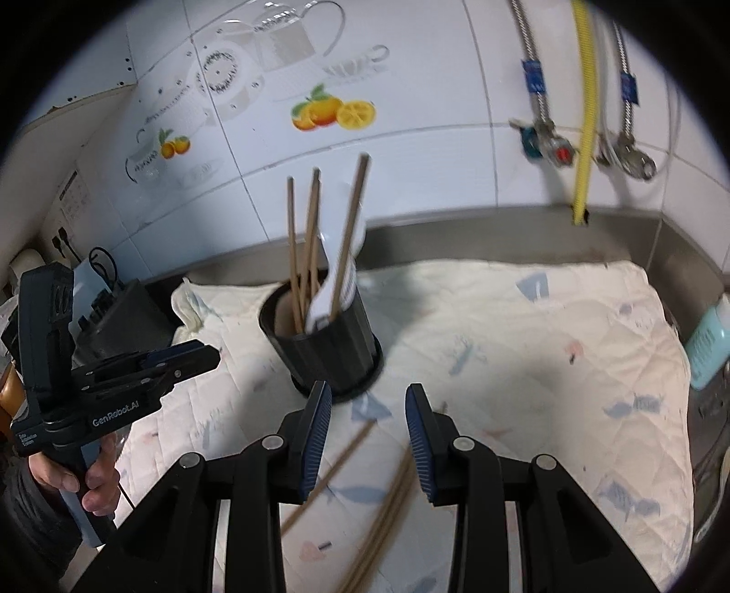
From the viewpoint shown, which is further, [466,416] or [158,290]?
[158,290]

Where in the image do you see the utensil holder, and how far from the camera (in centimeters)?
(326, 347), 24.6 centimeters

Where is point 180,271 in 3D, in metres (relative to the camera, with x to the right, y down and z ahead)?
(-0.346, -0.082, 0.436)

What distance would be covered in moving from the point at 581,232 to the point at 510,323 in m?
0.17

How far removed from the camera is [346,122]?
0.889ft

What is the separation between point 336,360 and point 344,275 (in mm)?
86

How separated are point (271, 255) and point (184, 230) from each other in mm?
190

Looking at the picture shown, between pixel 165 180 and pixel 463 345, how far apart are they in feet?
1.66

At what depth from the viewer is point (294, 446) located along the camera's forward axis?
0.254 feet

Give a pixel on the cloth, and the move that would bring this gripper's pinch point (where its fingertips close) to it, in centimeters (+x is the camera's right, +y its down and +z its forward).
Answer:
[525,347], offset (18.2, 0.0, 15.4)

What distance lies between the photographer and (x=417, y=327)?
13.81 inches

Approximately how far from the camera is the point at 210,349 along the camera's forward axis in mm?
186

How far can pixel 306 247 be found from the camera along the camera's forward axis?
29.4 cm

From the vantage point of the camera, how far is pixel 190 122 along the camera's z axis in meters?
0.26

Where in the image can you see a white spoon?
(326, 296)

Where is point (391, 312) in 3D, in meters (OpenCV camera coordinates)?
(0.034, -0.003, 0.381)

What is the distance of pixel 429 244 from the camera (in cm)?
34.5

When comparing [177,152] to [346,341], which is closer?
[346,341]

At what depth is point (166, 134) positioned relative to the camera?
272 mm

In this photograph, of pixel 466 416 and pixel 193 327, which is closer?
pixel 466 416
